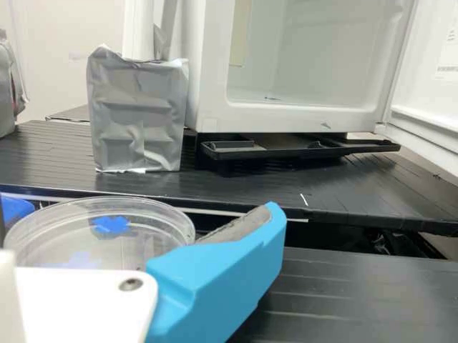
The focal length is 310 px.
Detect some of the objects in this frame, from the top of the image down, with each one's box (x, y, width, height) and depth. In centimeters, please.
- white mini fridge: [180, 0, 278, 175]; 46.4 cm
- silver foil bag: [0, 29, 25, 109]; 42.7 cm
- silver foil bag: [87, 46, 101, 126]; 31.6 cm
- black plastic tray: [200, 134, 201, 27]; 39.7 cm

